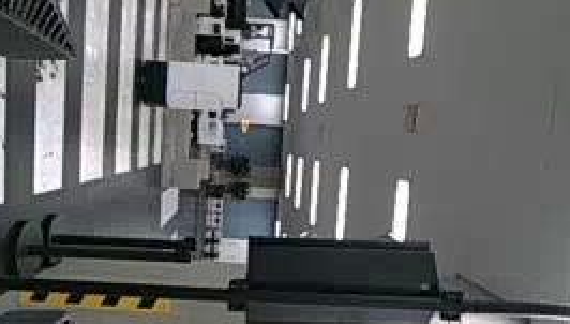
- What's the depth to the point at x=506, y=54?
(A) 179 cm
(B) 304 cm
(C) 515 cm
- B
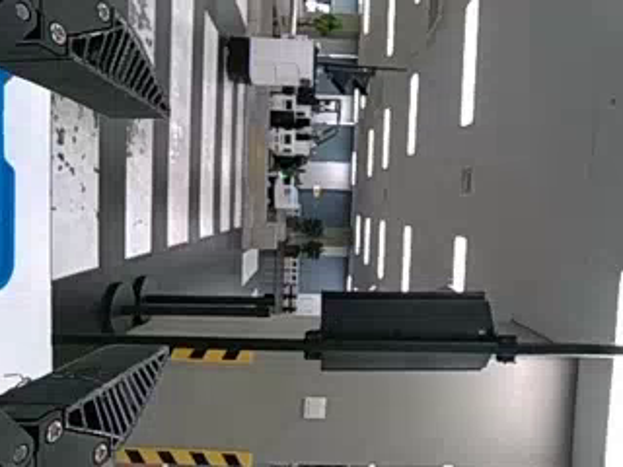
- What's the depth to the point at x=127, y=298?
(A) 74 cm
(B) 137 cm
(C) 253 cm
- C
